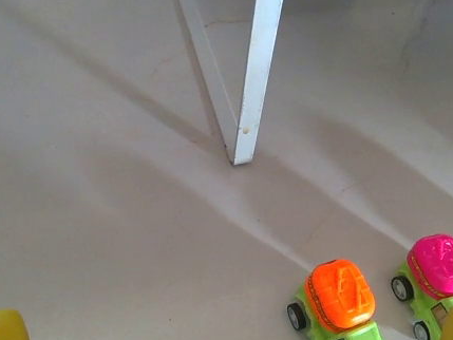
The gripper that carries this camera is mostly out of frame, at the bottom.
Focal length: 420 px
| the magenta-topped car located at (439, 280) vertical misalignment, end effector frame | Down by 5.6 centimeters. |
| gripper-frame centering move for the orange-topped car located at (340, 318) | Right by 4.7 centimeters, down by 6.0 centimeters. |
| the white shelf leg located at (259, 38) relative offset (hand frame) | Right by 1.1 centimeters, up by 4.8 centimeters, forward by 11.3 centimeters. |
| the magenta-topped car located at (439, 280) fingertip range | 14.0 centimeters. |
